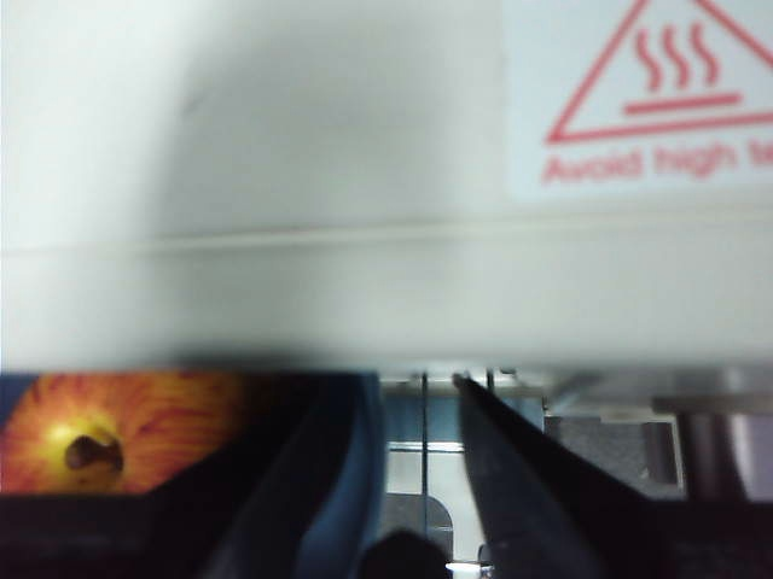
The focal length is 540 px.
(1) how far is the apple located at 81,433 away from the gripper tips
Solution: Approx. 7.1cm
